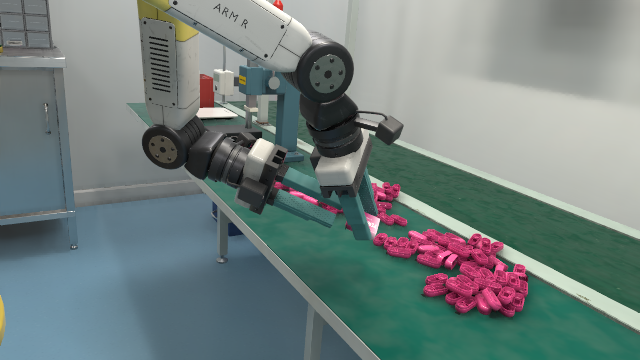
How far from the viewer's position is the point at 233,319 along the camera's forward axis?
1.884 meters

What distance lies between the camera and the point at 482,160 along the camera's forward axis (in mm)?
1570

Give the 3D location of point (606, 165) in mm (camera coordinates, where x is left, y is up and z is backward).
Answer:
(-726, 37, -1229)

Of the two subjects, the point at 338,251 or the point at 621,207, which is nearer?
the point at 338,251

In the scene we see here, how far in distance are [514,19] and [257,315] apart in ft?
4.562

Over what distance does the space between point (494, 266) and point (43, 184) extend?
2.052 meters

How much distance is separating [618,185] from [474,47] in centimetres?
61.2

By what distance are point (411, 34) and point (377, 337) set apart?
142.3 cm

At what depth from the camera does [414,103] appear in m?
1.824

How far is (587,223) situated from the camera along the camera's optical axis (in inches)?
41.74

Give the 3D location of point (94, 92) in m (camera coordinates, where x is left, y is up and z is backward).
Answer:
(1.239, 0.481, -2.664)

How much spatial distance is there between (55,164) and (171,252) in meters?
0.655

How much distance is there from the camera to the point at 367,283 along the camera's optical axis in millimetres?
743

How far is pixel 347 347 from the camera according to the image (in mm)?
1775

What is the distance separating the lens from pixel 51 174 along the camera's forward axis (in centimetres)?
218.3

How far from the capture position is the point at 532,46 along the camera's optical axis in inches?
54.22

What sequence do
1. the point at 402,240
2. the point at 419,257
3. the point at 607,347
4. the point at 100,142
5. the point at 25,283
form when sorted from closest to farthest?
the point at 607,347 → the point at 419,257 → the point at 402,240 → the point at 25,283 → the point at 100,142

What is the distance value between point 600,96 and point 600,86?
0.025 meters

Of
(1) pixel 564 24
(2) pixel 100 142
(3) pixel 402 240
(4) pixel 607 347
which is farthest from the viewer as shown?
(2) pixel 100 142

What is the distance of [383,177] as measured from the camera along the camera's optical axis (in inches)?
49.82

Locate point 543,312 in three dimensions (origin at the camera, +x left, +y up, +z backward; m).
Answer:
(-0.324, -0.192, -0.704)

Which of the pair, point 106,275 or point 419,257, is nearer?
point 419,257

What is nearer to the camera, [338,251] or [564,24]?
[338,251]
